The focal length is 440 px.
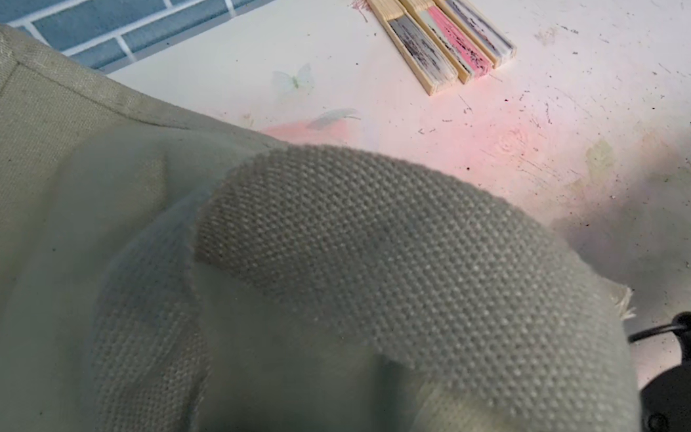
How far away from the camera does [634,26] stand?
1.616 feet

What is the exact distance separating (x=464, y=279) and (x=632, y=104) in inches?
19.42

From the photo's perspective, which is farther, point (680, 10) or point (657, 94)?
point (680, 10)

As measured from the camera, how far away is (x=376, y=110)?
477 mm

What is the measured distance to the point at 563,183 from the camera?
16.02 inches

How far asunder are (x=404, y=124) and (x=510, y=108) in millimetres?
114

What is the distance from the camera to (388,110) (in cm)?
47.5

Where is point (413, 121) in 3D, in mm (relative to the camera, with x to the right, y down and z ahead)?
(73, -88, 464)

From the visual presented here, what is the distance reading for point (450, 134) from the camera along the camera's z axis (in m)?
0.451

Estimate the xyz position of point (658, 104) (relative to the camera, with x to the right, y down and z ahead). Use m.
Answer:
(0.339, -0.115, 0.437)

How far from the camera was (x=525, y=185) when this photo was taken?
412 mm

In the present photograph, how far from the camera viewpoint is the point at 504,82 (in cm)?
47.4

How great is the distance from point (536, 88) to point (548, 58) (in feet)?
0.150

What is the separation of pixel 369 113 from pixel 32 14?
31.8 centimetres

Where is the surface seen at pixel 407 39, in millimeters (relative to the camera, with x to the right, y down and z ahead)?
(74, -180, 510)

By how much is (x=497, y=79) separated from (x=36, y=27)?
0.450 metres

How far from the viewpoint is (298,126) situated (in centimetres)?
47.9

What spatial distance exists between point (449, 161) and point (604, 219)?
15.8 cm

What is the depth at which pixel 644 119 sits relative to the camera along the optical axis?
43.0cm
